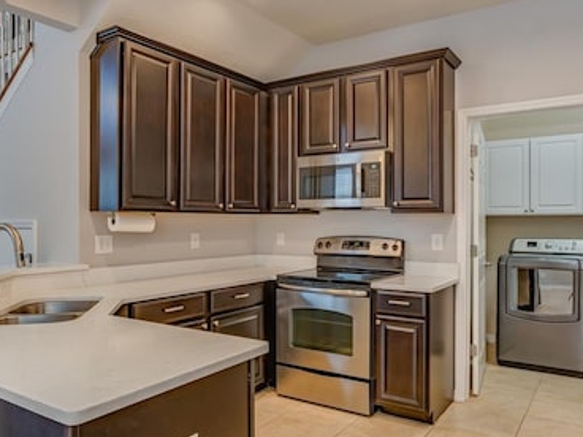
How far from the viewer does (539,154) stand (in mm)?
4710

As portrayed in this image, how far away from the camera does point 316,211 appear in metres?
4.21

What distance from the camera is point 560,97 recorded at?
3.24 m

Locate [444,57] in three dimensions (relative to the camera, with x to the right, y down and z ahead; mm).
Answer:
(1054, -1103, 3393)

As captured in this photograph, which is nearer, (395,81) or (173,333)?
(173,333)

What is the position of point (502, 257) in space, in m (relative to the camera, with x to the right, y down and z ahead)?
(1.99, 0.37, 4.56)

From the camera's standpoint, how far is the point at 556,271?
14.0 feet

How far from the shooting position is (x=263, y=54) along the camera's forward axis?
4005mm

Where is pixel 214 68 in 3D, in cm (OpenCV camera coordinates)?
(-57, -112, 372)

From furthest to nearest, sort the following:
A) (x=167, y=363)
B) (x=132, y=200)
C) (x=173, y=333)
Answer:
(x=132, y=200)
(x=173, y=333)
(x=167, y=363)

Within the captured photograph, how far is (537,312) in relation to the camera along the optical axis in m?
4.30

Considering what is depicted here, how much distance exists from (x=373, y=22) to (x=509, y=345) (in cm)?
304

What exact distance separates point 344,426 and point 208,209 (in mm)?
1778

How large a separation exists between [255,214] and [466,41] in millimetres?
2207

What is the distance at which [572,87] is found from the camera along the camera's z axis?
3.21m

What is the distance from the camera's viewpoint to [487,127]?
4944mm

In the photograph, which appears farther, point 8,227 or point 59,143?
point 59,143

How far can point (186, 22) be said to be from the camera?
11.0 ft

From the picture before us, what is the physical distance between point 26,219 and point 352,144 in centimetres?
241

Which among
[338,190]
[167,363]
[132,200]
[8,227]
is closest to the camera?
[167,363]

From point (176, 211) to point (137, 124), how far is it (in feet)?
2.10

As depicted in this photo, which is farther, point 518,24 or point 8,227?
point 518,24

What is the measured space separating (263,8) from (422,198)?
5.78ft
